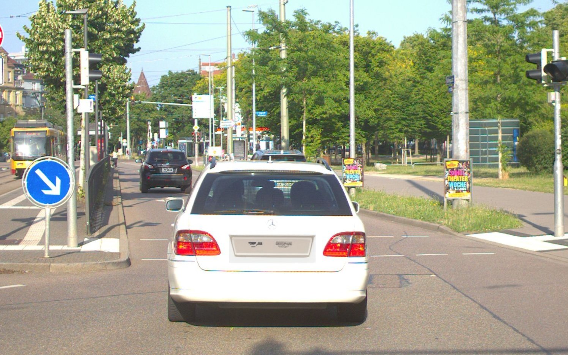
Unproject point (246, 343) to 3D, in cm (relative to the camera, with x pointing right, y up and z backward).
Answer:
(-30, -131, -1040)

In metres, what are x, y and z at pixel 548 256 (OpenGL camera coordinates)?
(3.72, -1.11, -18.28)

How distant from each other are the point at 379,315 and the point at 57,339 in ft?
10.4

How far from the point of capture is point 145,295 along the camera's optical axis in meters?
13.7

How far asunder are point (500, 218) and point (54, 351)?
1580cm

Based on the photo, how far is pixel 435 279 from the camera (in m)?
15.4

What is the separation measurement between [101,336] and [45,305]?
2317 mm

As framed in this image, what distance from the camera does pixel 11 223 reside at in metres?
24.3

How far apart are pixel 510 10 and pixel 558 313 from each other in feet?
123

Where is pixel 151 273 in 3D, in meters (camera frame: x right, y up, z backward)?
(-1.73, -1.24, -17.02)

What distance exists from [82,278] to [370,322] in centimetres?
519

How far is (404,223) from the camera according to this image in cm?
2629

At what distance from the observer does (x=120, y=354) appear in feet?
32.2

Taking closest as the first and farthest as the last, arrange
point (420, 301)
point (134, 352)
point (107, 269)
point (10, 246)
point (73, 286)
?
point (134, 352) < point (420, 301) < point (73, 286) < point (107, 269) < point (10, 246)

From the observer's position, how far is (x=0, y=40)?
20695mm

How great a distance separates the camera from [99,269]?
1657cm

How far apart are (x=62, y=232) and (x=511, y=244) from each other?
791 centimetres

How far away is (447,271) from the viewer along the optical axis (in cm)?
1641

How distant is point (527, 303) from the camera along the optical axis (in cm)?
1312

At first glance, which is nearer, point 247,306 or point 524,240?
point 247,306

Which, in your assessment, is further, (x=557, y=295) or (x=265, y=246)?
(x=557, y=295)

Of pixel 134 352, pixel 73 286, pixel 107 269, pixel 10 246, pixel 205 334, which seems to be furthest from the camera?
pixel 10 246

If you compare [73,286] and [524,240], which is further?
[524,240]
